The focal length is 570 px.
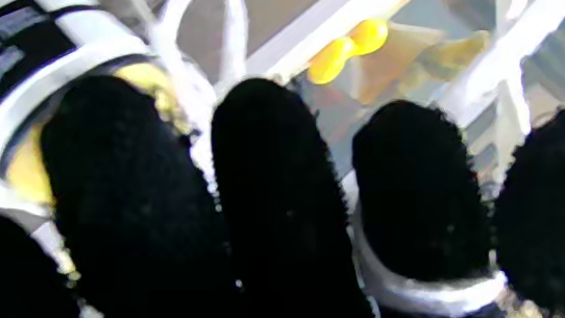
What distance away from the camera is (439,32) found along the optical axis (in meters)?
0.562

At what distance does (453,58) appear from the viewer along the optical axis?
0.557 meters

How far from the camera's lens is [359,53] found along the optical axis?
21.38 inches

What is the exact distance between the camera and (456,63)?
556 millimetres

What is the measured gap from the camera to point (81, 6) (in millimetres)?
190

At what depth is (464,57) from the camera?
1.837ft

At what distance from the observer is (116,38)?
0.618ft
